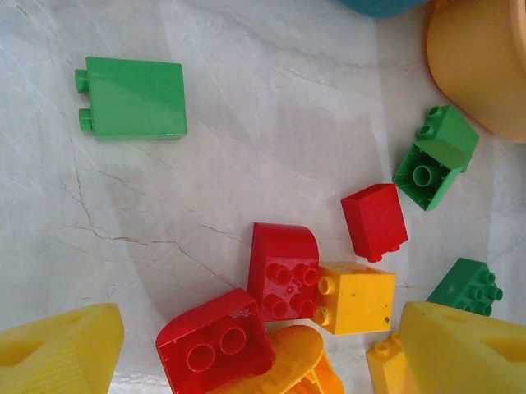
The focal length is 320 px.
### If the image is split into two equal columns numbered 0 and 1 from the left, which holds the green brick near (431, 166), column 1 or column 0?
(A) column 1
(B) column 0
A

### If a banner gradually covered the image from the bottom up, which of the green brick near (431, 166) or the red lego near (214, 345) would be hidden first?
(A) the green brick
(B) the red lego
B

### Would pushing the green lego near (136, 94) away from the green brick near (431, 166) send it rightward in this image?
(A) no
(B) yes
A

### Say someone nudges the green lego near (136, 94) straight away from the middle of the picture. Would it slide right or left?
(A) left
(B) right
A

